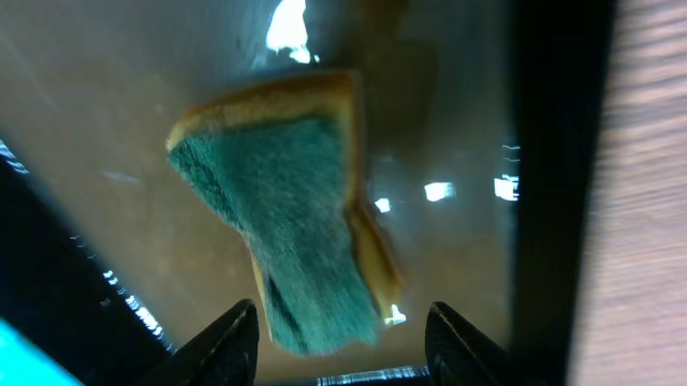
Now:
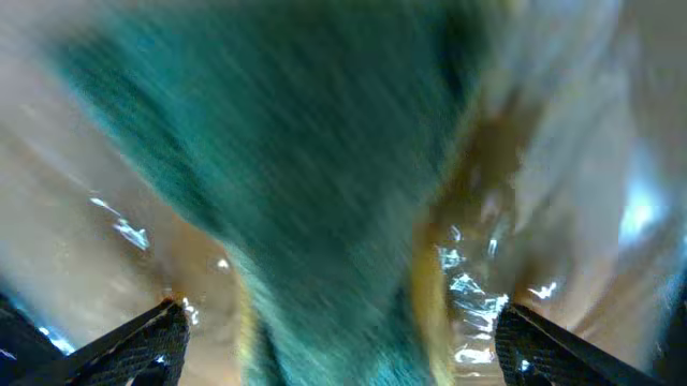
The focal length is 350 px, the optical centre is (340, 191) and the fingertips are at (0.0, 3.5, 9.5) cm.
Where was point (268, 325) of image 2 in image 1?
[272, 276]
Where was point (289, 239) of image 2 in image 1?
[269, 221]
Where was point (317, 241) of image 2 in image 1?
[281, 221]
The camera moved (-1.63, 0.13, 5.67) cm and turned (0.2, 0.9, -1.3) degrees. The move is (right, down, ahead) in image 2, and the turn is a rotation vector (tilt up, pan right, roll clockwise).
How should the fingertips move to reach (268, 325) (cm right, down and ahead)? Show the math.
In image 1: (272, 276)
Lens distortion: small
With the camera's turn undone = (272, 276) rotated by (-0.2, -0.9, 1.3) degrees = (264, 276)
Parallax in y = 276 - 325 = -49 px
Pixels from centre = 276 - 191 = 85 px
Depth = (focal length · move down - pixels from centre · move ahead) / parallax = (350 · 0.13 - 85 · 5.67) / (-49) = (45.5 - 481.95) / (-49) = -436.45 / (-49) = 8.9 cm
Right of the camera = (x - centre x) · depth / focal length = (268 - 340) · 8.9 / 350 = -1.8 cm
Down from the camera = (y - centre y) · depth / focal length = (325 - 191) · 8.9 / 350 = 3.4 cm
From the fingertips = (right, down, depth) - fingertips = (-1.8, 3.4, 8.9) - (0.0, 3.5, 9.5) = (-1.8, -0.1, -0.6) cm
Is that point where the fingertips would close? yes
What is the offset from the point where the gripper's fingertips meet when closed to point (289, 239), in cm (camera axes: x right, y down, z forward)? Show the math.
In image 1: (269, 221)
Lens distortion: small, but there's too little parallax to triangulate reliably
Depth by eye ≈ 7.7 cm
Right of the camera = (x - centre x) · depth / focal length = (289 - 340) · 7.7 / 350 = -1.1 cm
Down from the camera = (y - centre y) · depth / focal length = (239 - 191) · 7.7 / 350 = 1.1 cm
From the fingertips = (right, down, depth) - fingertips = (-1.1, 1.1, 7.7) - (0.0, 3.5, 9.5) = (-1.1, -2.4, -1.8) cm
Is that point where the fingertips would close? no
